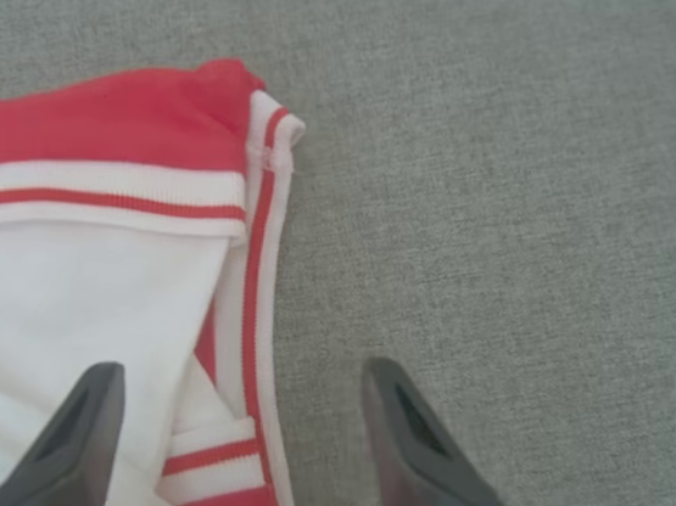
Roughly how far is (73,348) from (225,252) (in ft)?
0.14

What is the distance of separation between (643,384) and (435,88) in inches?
3.70

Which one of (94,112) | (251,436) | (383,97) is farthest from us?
(383,97)

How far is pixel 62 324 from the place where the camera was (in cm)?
13.7

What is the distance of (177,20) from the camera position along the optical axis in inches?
7.16

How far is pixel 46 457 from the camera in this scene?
7.8 cm

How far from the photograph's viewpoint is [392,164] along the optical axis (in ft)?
0.55

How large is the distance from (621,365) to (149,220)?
0.12 m

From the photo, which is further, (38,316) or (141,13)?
(141,13)

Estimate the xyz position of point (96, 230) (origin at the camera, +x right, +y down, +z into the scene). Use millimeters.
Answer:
(-59, -6, 144)

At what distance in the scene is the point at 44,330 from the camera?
13.6 cm

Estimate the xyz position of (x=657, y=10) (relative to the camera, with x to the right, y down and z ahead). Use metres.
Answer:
(0.088, -0.066, 0.189)

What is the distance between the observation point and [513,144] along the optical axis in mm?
171

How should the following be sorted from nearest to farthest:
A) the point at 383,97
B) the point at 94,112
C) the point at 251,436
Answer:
the point at 251,436
the point at 94,112
the point at 383,97

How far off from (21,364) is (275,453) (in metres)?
0.07

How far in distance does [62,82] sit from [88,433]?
0.12 metres

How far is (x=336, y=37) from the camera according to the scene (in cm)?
18.1

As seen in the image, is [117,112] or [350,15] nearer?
[117,112]

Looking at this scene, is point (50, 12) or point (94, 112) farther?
point (50, 12)

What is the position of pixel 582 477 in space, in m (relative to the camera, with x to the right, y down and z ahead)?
(0.059, 0.054, 0.144)

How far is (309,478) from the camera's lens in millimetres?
140

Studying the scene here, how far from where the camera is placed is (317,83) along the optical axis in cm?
17.6

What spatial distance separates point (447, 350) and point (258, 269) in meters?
0.05
